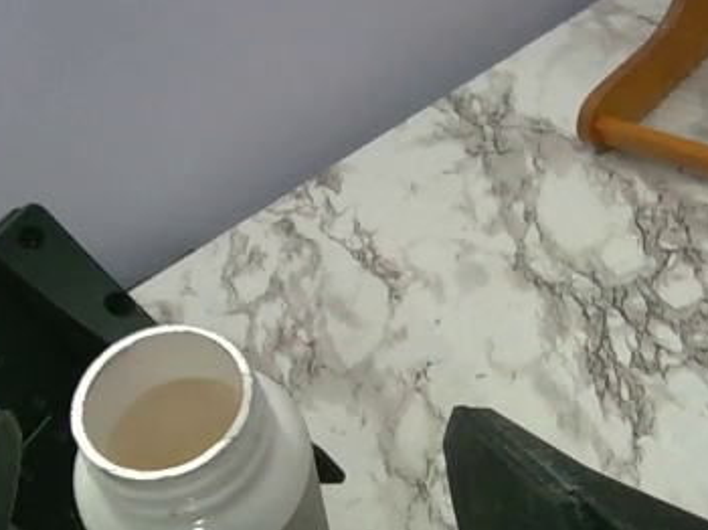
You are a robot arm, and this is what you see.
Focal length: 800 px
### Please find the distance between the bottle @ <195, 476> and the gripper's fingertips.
Around 13 mm

